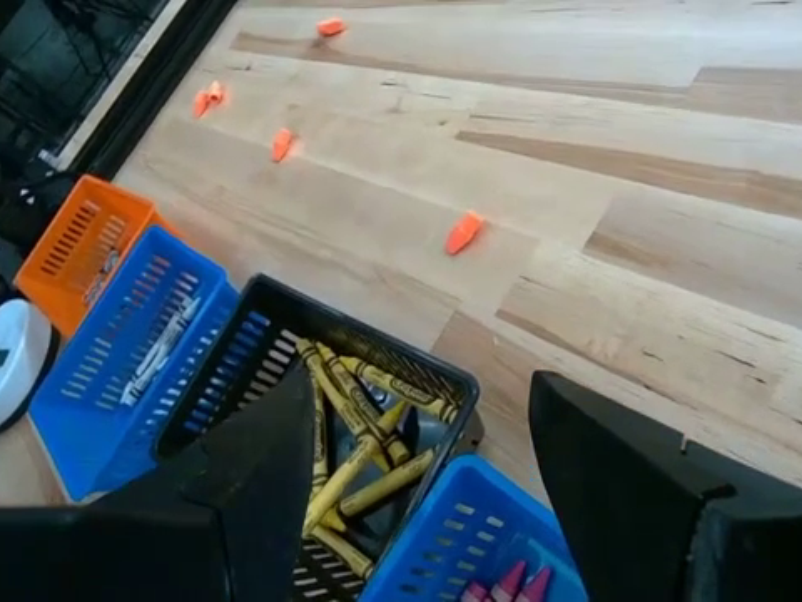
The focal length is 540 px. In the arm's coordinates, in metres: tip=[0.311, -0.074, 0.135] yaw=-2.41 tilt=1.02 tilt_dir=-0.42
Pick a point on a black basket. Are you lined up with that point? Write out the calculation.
Black basket: pixel (278, 316)
Going straight down, the gripper lands at: (609, 504)
Gap right in the image: about -0.150 m
Gap up in the image: about 0.111 m
Image right, in the arm's axes = (cos(yaw), sin(yaw)) = (cos(-2.41), sin(-2.41)) = (-0.744, -0.668)
Image up, in the arm's axes = (-sin(yaw), cos(yaw)) = (0.668, -0.744)
Move = gap right * image right + gap up * image up = -0.150 * (-0.744, -0.668) + 0.111 * (0.668, -0.744) = (0.186, 0.018) m
Goal = tip + move = (0.311, -0.074) + (0.186, 0.018) = (0.497, -0.056) m
Distance to move = sqrt(0.186^2 + 0.018^2) = 0.187 m
Lined up (within 0.02 m)? 0.187 >= 0.02, so no
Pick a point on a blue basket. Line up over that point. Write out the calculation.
Blue basket: pixel (96, 432)
Going straight down, the gripper lands at: (609, 504)
Gap right in the image: about -0.310 m
Gap up in the image: about 0.069 m
Image right, in the arm's axes = (cos(yaw), sin(yaw)) = (cos(-2.41), sin(-2.41)) = (-0.744, -0.668)
Image up, in the arm's axes = (-sin(yaw), cos(yaw)) = (0.668, -0.744)
Move = gap right * image right + gap up * image up = -0.310 * (-0.744, -0.668) + 0.069 * (0.668, -0.744) = (0.277, 0.156) m
Goal = tip + move = (0.311, -0.074) + (0.277, 0.156) = (0.588, 0.082) m
Distance to move = sqrt(0.277^2 + 0.156^2) = 0.318 m
Lined up before moving (within 0.02 m)? 0.318 >= 0.02, so no
